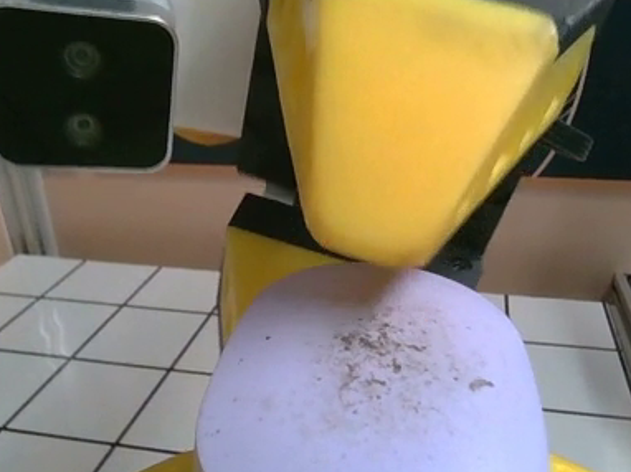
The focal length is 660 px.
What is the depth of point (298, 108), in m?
0.092
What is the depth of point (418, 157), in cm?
8.2
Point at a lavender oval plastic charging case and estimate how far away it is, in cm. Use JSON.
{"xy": [372, 471], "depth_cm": 6.3}
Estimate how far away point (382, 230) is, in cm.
8.1
